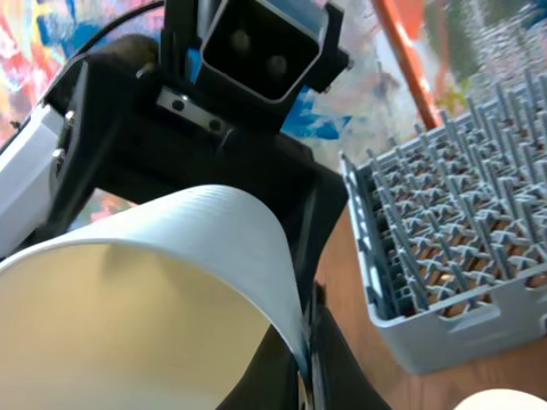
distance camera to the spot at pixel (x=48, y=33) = 83.0 centimetres
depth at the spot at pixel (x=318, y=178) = 18.9 centimetres
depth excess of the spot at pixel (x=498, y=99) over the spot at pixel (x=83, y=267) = 57.8 centimetres
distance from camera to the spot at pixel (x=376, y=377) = 47.8 centimetres
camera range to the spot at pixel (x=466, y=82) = 77.5 centimetres
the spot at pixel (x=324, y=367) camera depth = 6.5 centimetres
